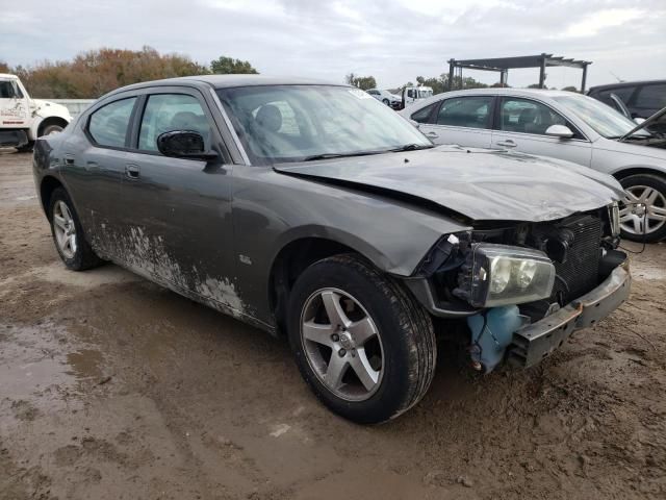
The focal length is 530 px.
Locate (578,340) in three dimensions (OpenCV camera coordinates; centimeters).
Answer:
(156, 57, 341)

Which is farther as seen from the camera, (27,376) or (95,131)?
(95,131)

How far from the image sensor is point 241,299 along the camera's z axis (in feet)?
10.0

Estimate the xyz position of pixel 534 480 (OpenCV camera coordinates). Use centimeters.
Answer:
(83, 95, 221)

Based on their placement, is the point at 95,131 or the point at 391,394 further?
the point at 95,131

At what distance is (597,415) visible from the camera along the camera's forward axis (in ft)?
8.65

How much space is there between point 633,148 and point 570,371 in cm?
382

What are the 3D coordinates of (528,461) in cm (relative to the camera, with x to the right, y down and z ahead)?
(85, 92, 233)

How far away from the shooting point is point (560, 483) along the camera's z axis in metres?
2.19

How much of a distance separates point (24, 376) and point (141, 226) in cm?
116

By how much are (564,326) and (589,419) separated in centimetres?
58

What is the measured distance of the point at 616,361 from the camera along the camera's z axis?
3152 mm

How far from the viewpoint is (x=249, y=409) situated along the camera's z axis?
109 inches

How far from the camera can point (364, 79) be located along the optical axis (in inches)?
2206

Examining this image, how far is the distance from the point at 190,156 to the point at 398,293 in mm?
1501

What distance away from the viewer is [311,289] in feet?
8.46

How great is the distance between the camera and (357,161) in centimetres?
299

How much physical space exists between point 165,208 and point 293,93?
1110mm

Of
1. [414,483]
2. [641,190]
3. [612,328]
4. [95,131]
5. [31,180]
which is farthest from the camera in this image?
[31,180]

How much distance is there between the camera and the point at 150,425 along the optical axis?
2.66 m

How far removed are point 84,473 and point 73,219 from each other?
2.95 m

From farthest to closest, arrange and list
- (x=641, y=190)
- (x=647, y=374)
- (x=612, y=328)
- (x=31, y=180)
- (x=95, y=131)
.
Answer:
(x=31, y=180)
(x=641, y=190)
(x=95, y=131)
(x=612, y=328)
(x=647, y=374)
